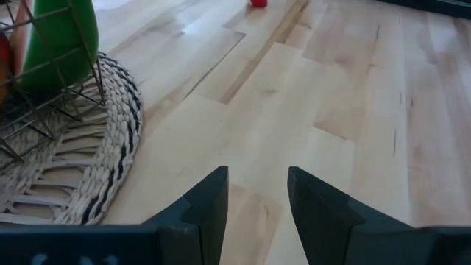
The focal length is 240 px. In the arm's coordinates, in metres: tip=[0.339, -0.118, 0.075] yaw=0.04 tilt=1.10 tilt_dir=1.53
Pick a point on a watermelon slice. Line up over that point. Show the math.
Watermelon slice: at (40, 82)
Going straight down, the gripper lands at: (237, 233)
Error right in the image ~ -0.153 m
Error up in the image ~ 0.085 m
Image right, in the arm's axes = (cos(yaw), sin(yaw)) = (cos(0.04), sin(0.04)) = (0.999, 0.040)
Image up, in the arm's axes = (-sin(yaw), cos(yaw)) = (-0.040, 0.999)
Move = error right * image right + error up * image up = -0.153 * (0.999, 0.040) + 0.085 * (-0.040, 0.999) = (-0.156, 0.079) m
Goal = tip + move = (0.339, -0.118) + (-0.156, 0.079) = (0.183, -0.039) m
Length of the move = sqrt((-0.156)**2 + 0.079**2) = 0.175 m
Lined up already (within 0.02 m)? 0.175 >= 0.02, so no
